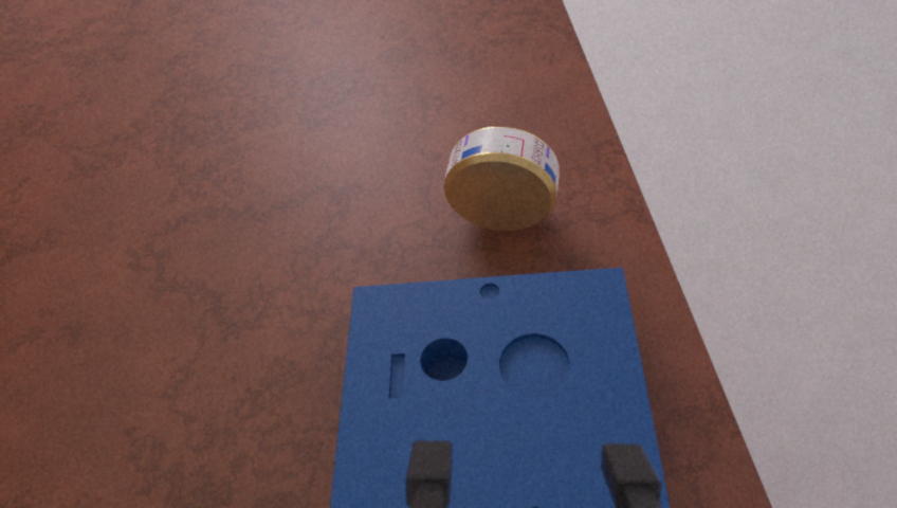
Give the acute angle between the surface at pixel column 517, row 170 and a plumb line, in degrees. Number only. 1
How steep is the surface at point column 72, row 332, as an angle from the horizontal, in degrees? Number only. 0
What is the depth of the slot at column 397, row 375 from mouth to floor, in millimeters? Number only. 4
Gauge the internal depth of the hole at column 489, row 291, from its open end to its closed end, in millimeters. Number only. 3
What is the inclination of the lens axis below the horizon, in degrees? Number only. 52
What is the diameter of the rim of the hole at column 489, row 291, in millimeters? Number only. 13
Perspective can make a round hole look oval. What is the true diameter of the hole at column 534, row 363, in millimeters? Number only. 42
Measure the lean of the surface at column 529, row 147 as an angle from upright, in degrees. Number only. 58
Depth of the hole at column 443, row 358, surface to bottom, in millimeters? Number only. 26
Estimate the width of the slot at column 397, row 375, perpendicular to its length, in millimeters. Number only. 9
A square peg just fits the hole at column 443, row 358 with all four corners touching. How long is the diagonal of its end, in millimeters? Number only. 30
